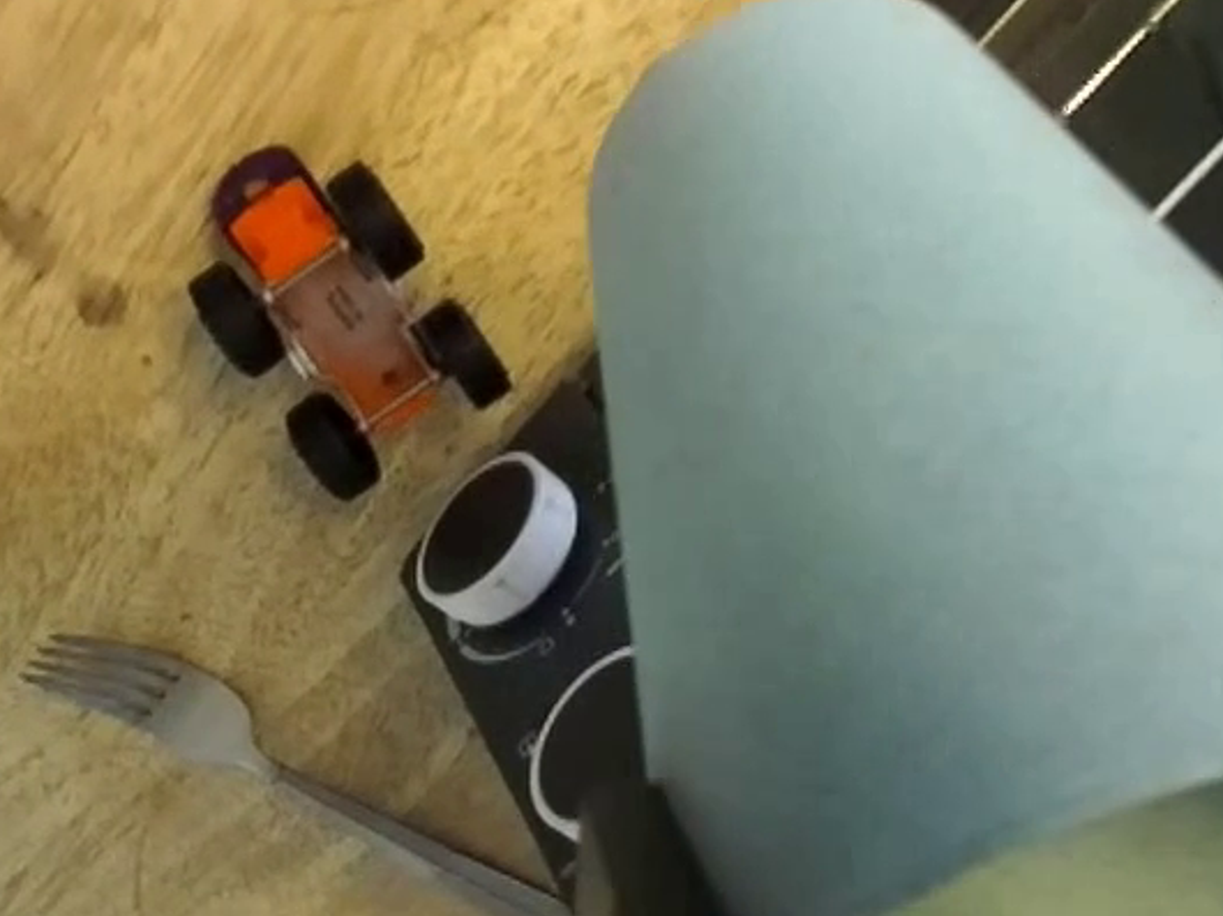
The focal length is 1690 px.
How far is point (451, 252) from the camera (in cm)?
43.9
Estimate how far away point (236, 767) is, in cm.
51.3
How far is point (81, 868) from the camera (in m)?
0.53
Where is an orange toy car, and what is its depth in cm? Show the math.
Location: (294, 301)
Endpoints: (231, 169), (405, 419)
Size in the image = √((405 - 231)² + (419 - 169)²) = 305 px
Actual size ≈ 7.5 cm
Depth = focal length · actual size / size in the image = 1690 · 7.5 / 305 = 41.6 cm
